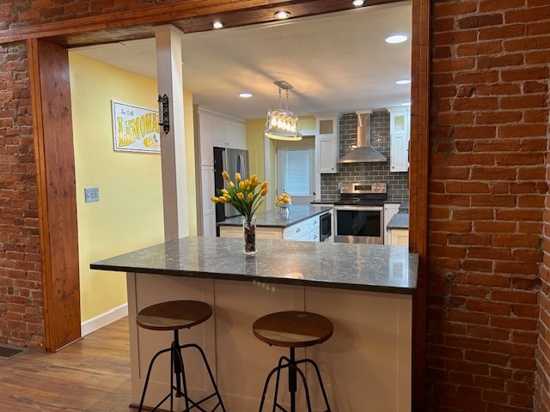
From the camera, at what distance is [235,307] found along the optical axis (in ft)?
6.80

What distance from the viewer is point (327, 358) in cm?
194

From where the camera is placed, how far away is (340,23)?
2633 millimetres

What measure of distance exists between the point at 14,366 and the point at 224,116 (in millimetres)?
4565

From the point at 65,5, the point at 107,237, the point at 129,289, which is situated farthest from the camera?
the point at 107,237

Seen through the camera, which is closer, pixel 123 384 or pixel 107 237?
pixel 123 384

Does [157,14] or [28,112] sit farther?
[28,112]

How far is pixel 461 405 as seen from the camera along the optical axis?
2.09 meters

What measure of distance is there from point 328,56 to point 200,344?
251 cm

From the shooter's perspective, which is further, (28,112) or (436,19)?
(28,112)

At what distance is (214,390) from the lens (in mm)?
2152

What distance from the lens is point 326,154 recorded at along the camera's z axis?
664 cm

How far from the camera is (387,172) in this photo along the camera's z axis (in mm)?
6551

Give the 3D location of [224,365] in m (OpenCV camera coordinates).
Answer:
(-0.27, 0.87, 2.12)

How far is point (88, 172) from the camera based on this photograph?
3.35 m

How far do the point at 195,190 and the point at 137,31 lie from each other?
2.92 meters

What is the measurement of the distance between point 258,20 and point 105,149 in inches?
75.5

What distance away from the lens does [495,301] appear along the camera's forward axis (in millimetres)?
2004

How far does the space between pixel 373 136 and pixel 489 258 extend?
4.82 m

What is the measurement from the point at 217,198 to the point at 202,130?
11.8ft

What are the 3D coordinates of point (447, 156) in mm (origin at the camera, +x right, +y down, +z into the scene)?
(896, -257, 2023)

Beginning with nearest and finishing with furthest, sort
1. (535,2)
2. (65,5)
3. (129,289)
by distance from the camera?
(535,2) < (129,289) < (65,5)

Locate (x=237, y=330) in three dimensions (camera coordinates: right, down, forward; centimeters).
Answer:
(-20, 67, 208)
